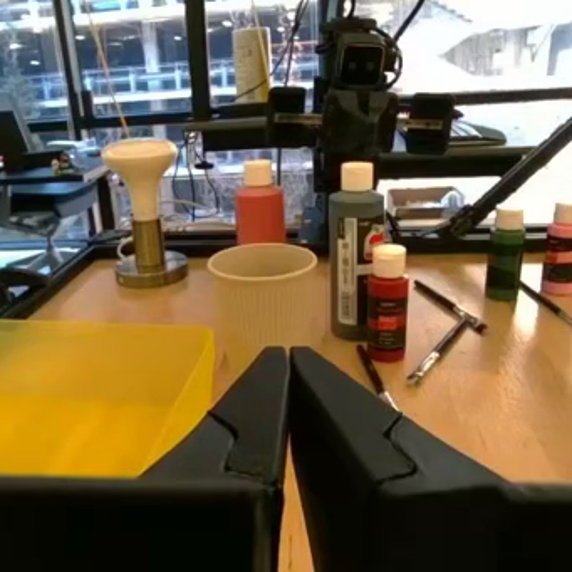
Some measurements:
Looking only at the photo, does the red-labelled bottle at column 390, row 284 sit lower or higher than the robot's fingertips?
higher

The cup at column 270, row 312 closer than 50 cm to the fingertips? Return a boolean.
true

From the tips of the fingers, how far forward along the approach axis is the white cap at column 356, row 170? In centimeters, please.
38.1

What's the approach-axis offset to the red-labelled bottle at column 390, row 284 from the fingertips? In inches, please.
12.7

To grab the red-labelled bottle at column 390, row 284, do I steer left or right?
right

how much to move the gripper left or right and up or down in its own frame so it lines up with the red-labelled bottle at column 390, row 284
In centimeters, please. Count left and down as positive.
[-11.8, 10.4]

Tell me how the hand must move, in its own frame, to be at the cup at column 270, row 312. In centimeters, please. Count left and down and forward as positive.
[-1.6, 10.4, 26.5]

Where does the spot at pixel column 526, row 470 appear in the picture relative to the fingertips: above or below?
below

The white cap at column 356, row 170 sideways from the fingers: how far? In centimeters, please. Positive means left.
-9.6

